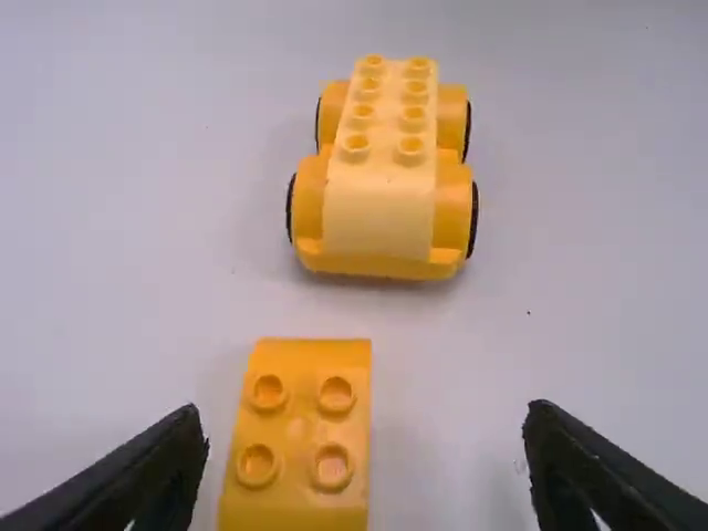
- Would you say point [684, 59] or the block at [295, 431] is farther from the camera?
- Point [684, 59].
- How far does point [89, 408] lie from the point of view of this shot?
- 0.13m.
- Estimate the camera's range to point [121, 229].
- 0.17m.
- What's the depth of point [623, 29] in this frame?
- 0.26m.
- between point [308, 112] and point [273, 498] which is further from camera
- Point [308, 112].
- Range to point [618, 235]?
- 0.16m.
